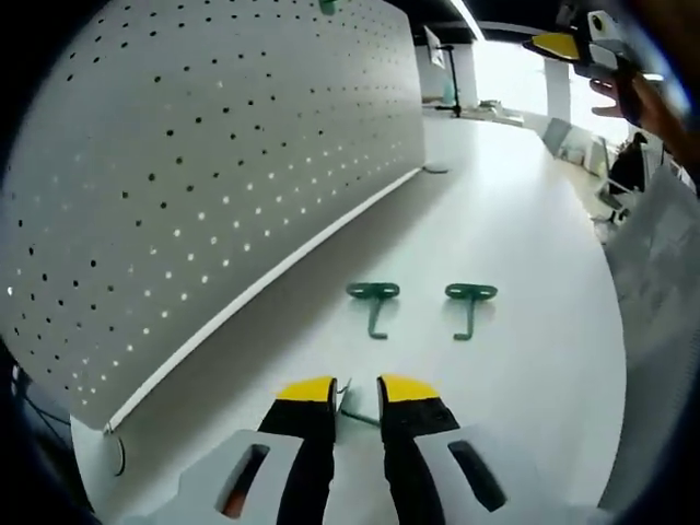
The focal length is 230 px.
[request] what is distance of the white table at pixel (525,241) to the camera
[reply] 22 centimeters
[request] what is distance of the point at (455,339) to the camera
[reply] 16 centimeters
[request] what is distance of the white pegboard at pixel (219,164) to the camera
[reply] 16 centimeters
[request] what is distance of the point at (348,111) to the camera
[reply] 24 centimeters
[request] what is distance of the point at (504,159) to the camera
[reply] 49 centimeters
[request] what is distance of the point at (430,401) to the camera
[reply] 8 centimeters
